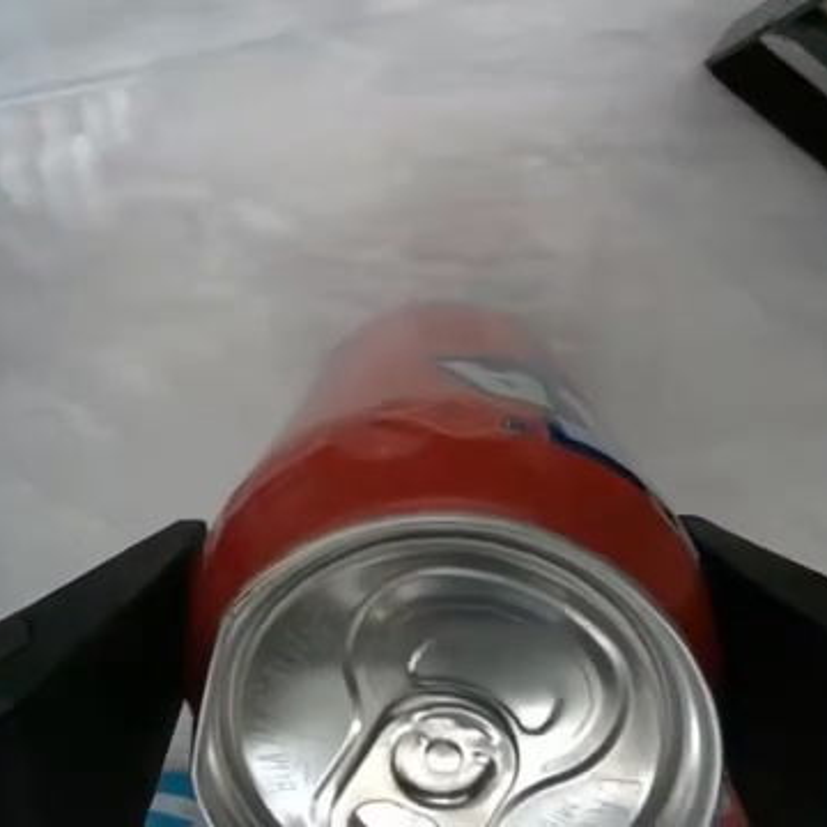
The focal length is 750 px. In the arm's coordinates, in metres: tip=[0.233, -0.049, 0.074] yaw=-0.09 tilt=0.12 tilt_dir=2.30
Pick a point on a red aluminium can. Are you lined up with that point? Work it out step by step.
Red aluminium can: pixel (419, 449)
Spot straight below the gripper: (419, 550)
Error right in the picture ~ -0.001 m
Error up in the picture ~ 0.024 m
Picture right, in the arm's axes = (cos(yaw), sin(yaw)) = (cos(-0.09), sin(-0.09)) = (0.996, -0.090)
Picture up, in the arm's axes = (-sin(yaw), cos(yaw)) = (0.090, 0.996)
Move = error right * picture right + error up * picture up = -0.001 * (0.996, -0.090) + 0.024 * (0.090, 0.996) = (0.001, 0.024) m
Target = tip + move = (0.233, -0.049) + (0.001, 0.024) = (0.234, -0.025) m
Distance to move = sqrt(0.001**2 + 0.024**2) = 0.024 m
Lined up (within 0.02 m)? 0.024 >= 0.02, so no
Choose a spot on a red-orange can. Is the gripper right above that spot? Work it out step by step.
Red-orange can: pixel (453, 644)
Spot straight below the gripper: (419, 550)
Error right in the picture ~ 0.004 m
Error up in the picture ~ 0.005 m (measured parallel to the ground, though from here the point appears below the landing spot)
Picture right, in the arm's axes = (cos(yaw), sin(yaw)) = (cos(-0.09), sin(-0.09)) = (0.996, -0.090)
Picture up, in the arm's axes = (-sin(yaw), cos(yaw)) = (0.090, 0.996)
Move = error right * picture right + error up * picture up = 0.004 * (0.996, -0.090) + 0.005 * (0.090, 0.996) = (0.004, 0.005) m
Target = tip + move = (0.233, -0.049) + (0.004, 0.005) = (0.237, -0.044) m
Distance to move = sqrt(0.004**2 + 0.005**2) = 0.006 m
Lined up (within 0.02 m)? 0.006 < 0.02, so yes
